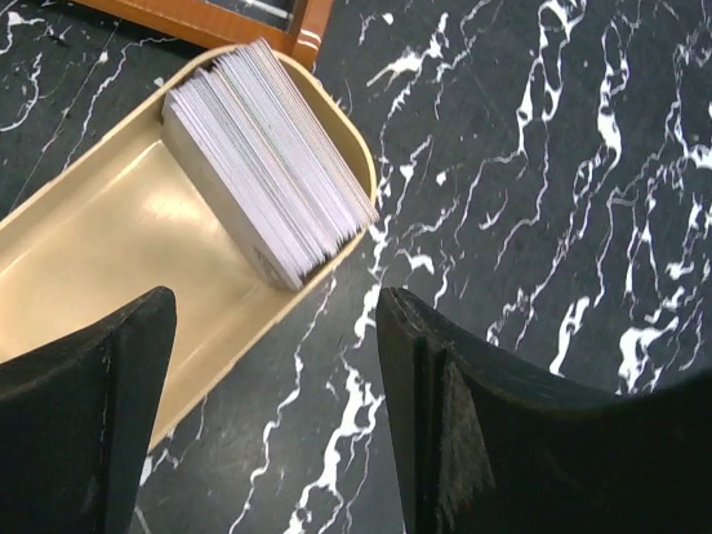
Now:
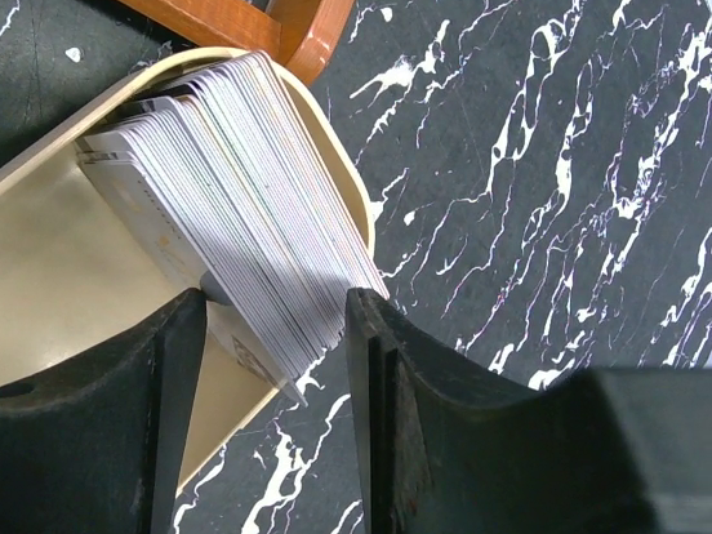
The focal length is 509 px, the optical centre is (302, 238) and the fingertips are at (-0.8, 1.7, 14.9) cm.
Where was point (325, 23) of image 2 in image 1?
[310, 20]
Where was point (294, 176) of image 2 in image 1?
[289, 118]
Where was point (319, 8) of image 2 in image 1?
[305, 12]
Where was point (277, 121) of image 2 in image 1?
[274, 81]
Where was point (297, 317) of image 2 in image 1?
[298, 224]
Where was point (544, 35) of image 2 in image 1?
[552, 9]
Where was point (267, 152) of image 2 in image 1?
[269, 101]
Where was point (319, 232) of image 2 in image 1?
[311, 159]
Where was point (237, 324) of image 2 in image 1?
[252, 232]
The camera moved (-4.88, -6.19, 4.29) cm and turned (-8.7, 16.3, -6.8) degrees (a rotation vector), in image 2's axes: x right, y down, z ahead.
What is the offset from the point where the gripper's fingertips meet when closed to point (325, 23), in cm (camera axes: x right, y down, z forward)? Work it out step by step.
Match in image 1: (310, 20)
Lens distortion: small
With the camera's turn undone = (310, 20) rotated by (8.7, -16.3, 6.8) degrees = (191, -94)
Shift in x = 191 - 325 = -134 px
Pixels from centre = 191 - 302 = -111 px
Depth = (focal length * move right - pixels from centre * move ahead) / shift = (509 * (-4.88) - (-111) * 4.29) / (-134) = (-2483.92 - (-476.19)) / (-134) = -2007.73 / (-134) = 15.0 cm
Right of the camera = (x - centre x) * depth / focal length = (325 - 302) * 15.0 / 509 = 0.7 cm
Down from the camera = (y - centre y) * depth / focal length = (23 - 238) * 15.0 / 509 = -6.3 cm
From the fingertips = (right, down, depth) - fingertips = (0.7, -6.3, 15.0) - (-0.8, 1.7, 14.9) = (1.5, -8.0, 0.1) cm
Between the fingers? no
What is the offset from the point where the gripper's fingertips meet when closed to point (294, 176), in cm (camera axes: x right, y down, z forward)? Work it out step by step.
Match in image 1: (289, 118)
Lens distortion: small
With the camera's turn undone = (289, 118) rotated by (8.7, -16.3, 6.8) degrees = (156, 15)
Shift in y = 15 - 176 = -161 px
Pixels from centre = 15 - 238 = -223 px
Depth = (focal length * move down - pixels from centre * move ahead) / shift = (509 * (-6.19) - (-223) * 4.29) / (-161) = (-3150.71 - (-956.67)) / (-161) = -2194.04 / (-161) = 13.6 cm
Right of the camera = (x - centre x) * depth / focal length = (294 - 302) * 13.6 / 509 = -0.2 cm
Down from the camera = (y - centre y) * depth / focal length = (176 - 238) * 13.6 / 509 = -1.7 cm
From the fingertips = (right, down, depth) - fingertips = (-0.2, -1.7, 13.6) - (-0.8, 1.7, 14.9) = (0.6, -3.4, -1.3) cm
Between the fingers? no
